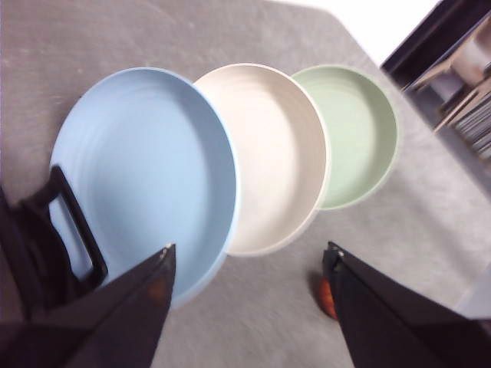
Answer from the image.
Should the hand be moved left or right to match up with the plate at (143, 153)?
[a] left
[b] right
[a]

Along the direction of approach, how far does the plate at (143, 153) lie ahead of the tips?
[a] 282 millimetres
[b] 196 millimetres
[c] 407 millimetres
[b]

